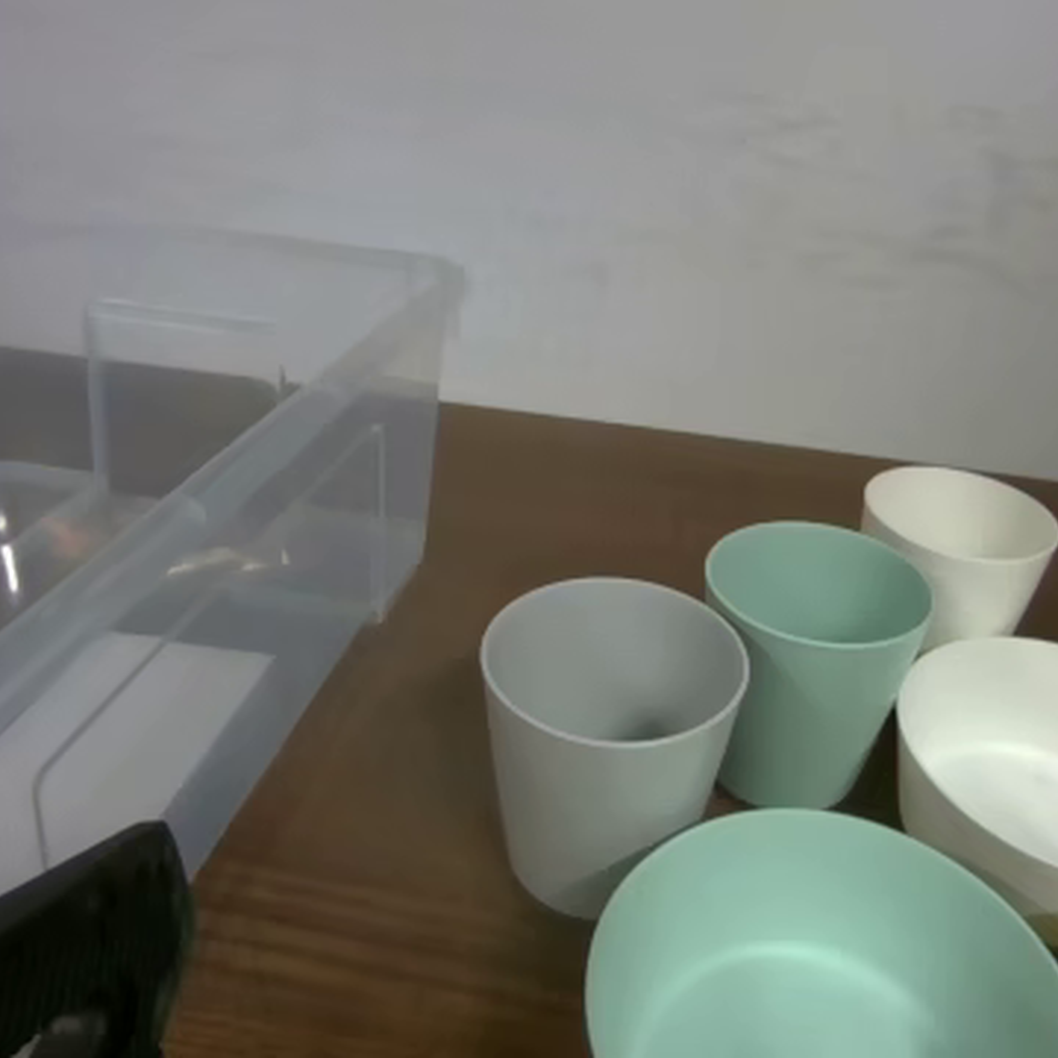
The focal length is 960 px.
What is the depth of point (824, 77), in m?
0.523
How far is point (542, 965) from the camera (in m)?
0.276
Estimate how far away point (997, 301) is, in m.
0.575
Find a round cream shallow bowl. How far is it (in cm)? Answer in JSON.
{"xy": [1053, 747], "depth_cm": 36.7}
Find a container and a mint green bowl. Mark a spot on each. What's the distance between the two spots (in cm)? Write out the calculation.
Container: pixel (74, 456), depth ~ 48.3 cm
Mint green bowl: pixel (800, 938), depth ~ 27.8 cm
Gap in the image plane ~ 37.1 cm
Depth gap = 48.3 - 27.8 = 20.5 cm
Straight-line distance = sqrt(gap in the image plane**2 + depth gap**2) = sqrt(37.1**2 + 20.5**2) = 42.4 cm
